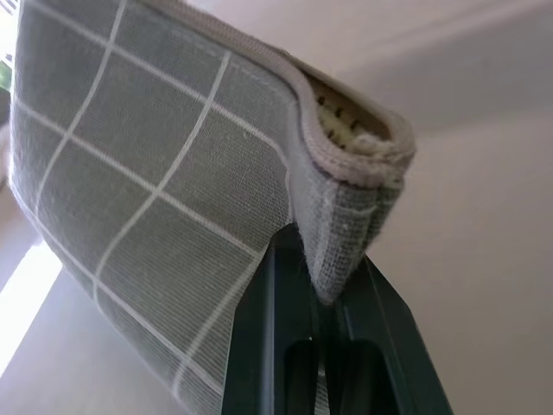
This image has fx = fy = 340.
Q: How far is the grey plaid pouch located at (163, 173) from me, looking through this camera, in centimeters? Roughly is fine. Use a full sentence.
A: The grey plaid pouch located at (163, 173) has a depth from the camera of 12 cm.
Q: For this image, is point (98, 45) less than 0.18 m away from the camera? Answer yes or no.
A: Yes
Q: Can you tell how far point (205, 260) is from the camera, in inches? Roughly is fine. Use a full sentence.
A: In camera coordinates, point (205, 260) has a depth of 4 in.
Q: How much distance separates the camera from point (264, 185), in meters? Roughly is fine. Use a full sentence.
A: Measured from the camera, point (264, 185) is 0.10 m away.
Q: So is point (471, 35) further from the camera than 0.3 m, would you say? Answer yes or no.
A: No
